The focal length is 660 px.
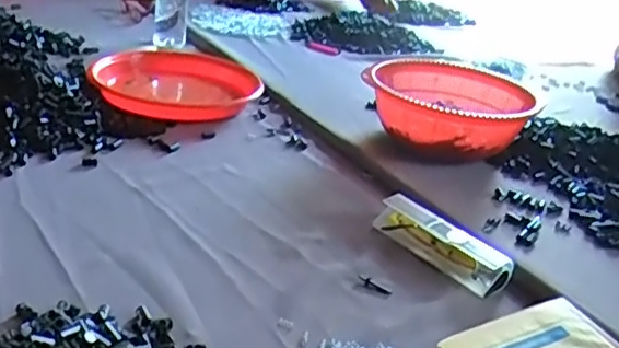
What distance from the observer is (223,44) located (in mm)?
1373

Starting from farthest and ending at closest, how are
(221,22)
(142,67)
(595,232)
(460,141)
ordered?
1. (221,22)
2. (142,67)
3. (460,141)
4. (595,232)

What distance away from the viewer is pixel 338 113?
1043 millimetres

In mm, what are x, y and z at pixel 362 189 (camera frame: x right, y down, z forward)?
(67, 20, 835)

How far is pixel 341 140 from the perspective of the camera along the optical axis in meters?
0.94

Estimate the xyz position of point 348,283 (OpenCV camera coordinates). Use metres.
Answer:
(0.038, 0.108, 0.649)

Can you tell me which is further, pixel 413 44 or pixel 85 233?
pixel 413 44

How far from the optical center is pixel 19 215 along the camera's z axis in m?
0.68

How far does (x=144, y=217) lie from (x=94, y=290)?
14.0 cm

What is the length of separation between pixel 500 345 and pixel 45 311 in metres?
0.39

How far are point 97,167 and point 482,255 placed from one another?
1.503 feet

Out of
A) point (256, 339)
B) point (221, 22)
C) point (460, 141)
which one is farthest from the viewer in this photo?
point (221, 22)

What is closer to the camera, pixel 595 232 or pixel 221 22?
pixel 595 232

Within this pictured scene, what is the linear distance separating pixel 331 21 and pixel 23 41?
0.66 metres

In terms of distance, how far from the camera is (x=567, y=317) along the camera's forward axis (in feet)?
1.98

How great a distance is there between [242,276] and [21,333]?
21.4cm

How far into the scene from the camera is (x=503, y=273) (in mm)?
679

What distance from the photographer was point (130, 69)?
3.540ft

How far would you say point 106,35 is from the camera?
1340mm

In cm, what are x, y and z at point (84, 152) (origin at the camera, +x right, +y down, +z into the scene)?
(-28.2, -2.7, 83.3)

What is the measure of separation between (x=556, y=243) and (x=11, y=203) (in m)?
0.60

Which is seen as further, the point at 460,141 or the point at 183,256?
the point at 460,141

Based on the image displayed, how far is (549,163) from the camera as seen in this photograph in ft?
3.03
